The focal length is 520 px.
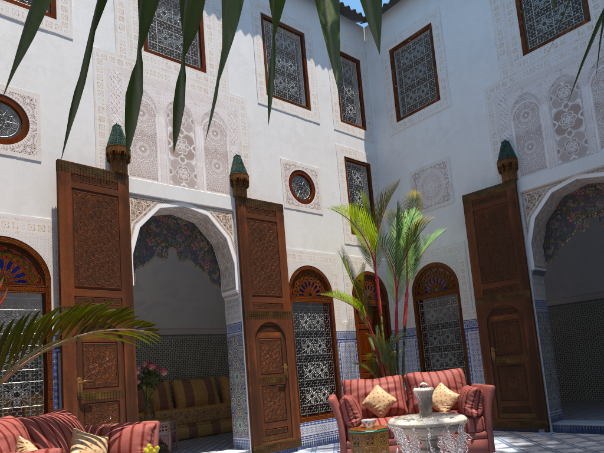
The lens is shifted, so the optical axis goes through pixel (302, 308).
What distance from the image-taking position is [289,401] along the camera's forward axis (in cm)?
511

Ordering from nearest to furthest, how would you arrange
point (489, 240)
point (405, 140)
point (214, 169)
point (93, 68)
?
point (93, 68)
point (214, 169)
point (489, 240)
point (405, 140)

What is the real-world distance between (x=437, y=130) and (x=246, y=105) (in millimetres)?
2249

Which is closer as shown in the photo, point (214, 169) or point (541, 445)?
point (541, 445)

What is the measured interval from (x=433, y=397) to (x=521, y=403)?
1243mm

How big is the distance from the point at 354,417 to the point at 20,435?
2.46 m

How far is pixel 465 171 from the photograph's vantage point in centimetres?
572

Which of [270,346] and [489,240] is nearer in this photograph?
[270,346]

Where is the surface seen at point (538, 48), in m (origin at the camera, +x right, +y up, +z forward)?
(2.35, 2.57, 5.12)

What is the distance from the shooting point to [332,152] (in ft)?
20.2

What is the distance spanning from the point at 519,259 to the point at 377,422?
2279 mm

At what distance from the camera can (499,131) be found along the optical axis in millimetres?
5421

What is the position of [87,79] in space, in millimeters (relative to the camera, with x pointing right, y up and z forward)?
(-1786, 1896, 4292)

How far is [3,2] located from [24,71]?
0.53 meters

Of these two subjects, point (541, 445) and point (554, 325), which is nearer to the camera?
point (541, 445)

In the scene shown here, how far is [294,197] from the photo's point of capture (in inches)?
222

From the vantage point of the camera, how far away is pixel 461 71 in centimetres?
578

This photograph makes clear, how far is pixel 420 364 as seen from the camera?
6.12 m

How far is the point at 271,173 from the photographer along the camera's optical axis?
5465 mm

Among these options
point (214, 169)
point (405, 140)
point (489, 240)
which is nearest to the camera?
point (214, 169)

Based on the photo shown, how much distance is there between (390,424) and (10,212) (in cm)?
309

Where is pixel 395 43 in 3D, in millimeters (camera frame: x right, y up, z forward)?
(1176, 3331, 6500)

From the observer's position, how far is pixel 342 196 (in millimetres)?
6134
